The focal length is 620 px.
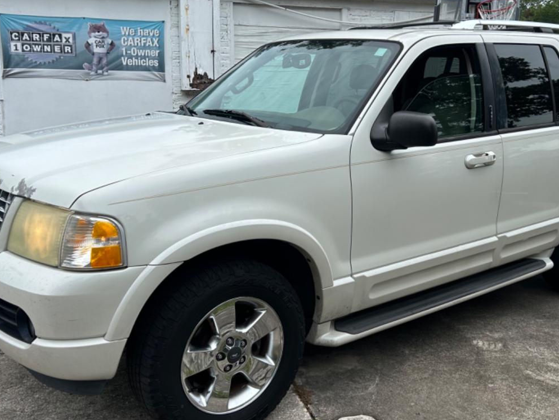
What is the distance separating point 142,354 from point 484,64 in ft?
8.51

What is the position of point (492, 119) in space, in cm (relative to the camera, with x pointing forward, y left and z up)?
(368, -129, 54)

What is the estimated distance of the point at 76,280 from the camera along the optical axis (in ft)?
7.59

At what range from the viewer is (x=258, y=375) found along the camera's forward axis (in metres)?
2.86

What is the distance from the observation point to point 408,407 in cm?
309

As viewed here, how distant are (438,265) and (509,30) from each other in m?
1.85

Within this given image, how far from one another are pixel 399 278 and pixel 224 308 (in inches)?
42.5

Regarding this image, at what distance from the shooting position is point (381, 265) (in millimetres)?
3177

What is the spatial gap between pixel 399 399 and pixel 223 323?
109 cm

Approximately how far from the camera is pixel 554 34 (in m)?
4.36

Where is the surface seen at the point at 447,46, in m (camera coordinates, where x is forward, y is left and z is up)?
(3.54, -0.98, 0.95)

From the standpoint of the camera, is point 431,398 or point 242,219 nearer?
point 242,219

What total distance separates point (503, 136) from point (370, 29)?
1083mm

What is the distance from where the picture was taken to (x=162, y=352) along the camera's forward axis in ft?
8.19

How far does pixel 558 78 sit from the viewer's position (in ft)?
13.7

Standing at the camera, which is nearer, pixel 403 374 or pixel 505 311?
pixel 403 374

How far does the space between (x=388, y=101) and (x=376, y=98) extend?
78mm

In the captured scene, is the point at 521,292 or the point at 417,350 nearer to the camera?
the point at 417,350

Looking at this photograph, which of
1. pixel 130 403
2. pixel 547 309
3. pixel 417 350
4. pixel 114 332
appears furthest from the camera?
pixel 547 309

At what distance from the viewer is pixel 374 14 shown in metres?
11.1

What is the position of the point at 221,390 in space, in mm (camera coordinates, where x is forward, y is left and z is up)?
(2737, 249, -779)

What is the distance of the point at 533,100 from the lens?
3.96 m

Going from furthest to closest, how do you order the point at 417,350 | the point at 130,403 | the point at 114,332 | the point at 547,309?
the point at 547,309 → the point at 417,350 → the point at 130,403 → the point at 114,332
